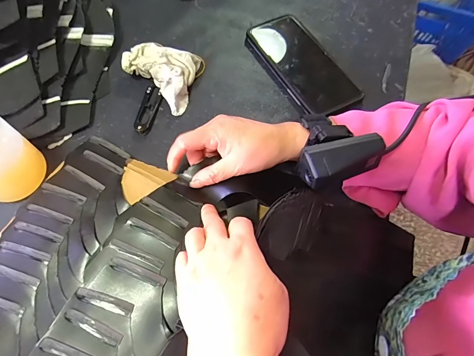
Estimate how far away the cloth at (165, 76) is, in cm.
38.0
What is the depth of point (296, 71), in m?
0.388
